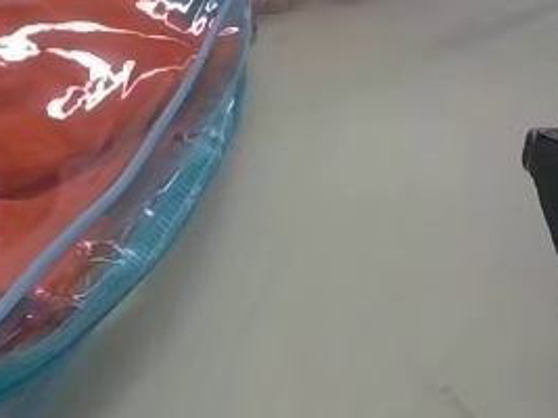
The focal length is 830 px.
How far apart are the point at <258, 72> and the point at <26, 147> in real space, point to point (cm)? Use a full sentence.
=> The distance separating the point at <258, 72> and the point at <26, 147> is roughly 12.3 centimeters.
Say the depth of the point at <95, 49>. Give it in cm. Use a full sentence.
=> The depth of the point at <95, 49> is 24.3 centimeters.
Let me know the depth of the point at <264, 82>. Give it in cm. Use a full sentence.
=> The camera sees the point at <264, 82> at a depth of 30.8 centimeters.
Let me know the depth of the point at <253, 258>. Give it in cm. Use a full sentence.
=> The estimated depth of the point at <253, 258> from the camera is 24.2 centimeters.
